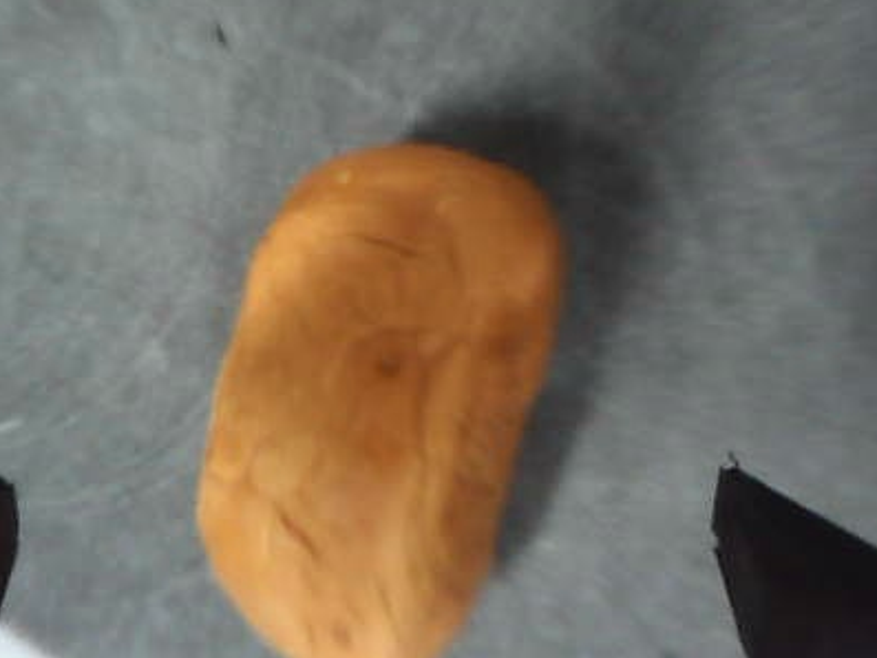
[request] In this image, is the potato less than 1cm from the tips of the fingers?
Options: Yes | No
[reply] No
